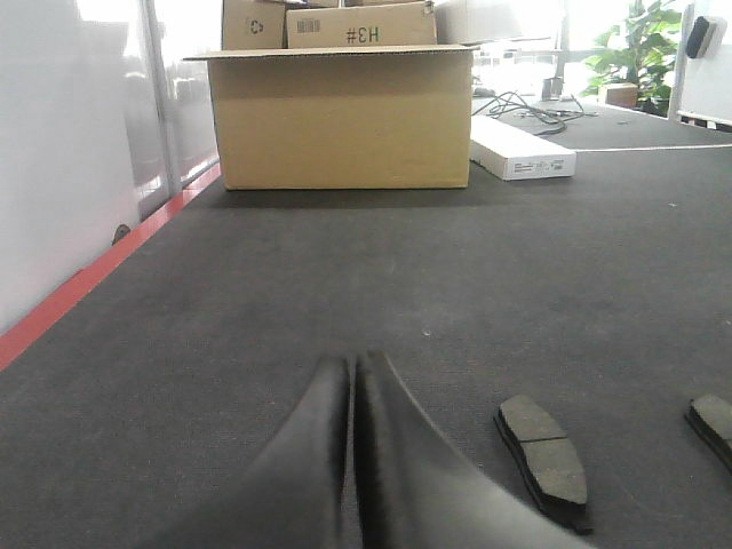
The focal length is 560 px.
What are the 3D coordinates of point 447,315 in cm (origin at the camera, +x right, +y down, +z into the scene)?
(9.6, 6.4, 55.8)

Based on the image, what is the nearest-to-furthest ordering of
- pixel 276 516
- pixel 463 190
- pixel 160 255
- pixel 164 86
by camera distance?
pixel 276 516 < pixel 160 255 < pixel 463 190 < pixel 164 86

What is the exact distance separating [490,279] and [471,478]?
578 mm

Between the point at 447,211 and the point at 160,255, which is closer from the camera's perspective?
the point at 160,255

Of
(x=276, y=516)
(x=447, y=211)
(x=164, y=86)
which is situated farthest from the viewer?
(x=164, y=86)

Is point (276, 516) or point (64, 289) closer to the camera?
point (276, 516)

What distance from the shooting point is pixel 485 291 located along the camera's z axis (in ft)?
1.996

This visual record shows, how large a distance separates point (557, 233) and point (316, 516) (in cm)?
77.5

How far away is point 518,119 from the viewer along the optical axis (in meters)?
1.929

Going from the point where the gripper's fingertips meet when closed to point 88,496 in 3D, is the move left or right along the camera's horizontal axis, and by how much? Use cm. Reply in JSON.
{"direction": "left", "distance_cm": 16.0}

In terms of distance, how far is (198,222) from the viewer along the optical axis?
89.0cm

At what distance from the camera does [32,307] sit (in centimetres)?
64.3

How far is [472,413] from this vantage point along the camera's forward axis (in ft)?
1.346

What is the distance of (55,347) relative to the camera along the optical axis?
52.6 centimetres

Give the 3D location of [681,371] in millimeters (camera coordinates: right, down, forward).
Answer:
(264, 97, 453)

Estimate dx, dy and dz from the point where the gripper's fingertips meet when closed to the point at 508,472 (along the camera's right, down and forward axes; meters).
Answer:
(0.098, 0.109, 0.233)

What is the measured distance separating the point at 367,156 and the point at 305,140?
116 mm

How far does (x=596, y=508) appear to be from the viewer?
32.6 cm

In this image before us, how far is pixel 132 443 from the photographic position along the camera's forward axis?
1.286 ft

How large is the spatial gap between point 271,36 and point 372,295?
61.7cm

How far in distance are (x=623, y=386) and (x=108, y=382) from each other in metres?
0.410

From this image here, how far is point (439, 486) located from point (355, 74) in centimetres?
96.0

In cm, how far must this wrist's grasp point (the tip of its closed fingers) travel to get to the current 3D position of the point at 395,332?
41.2

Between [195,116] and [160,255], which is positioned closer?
[160,255]

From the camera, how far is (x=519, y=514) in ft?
0.217

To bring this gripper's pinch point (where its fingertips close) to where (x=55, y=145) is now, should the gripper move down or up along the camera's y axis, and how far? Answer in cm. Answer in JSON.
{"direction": "up", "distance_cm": 16.1}

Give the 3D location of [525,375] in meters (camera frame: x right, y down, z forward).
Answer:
(0.140, 0.101, 0.453)
